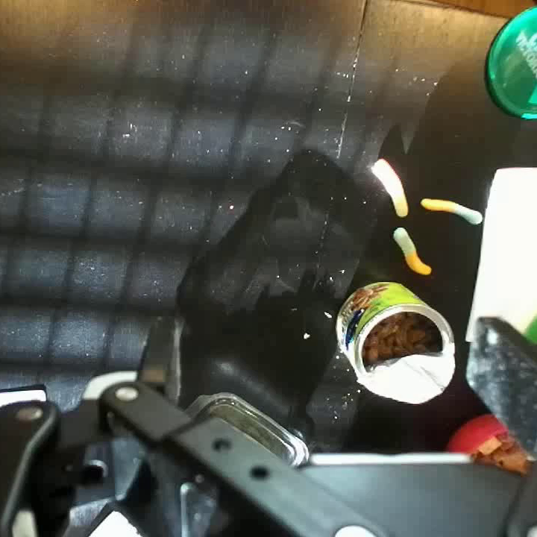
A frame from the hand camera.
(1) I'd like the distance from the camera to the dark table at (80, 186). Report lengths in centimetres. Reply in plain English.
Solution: About 46.5 centimeters.
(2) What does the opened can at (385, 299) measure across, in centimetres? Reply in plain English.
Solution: It's about 10.8 centimeters across.
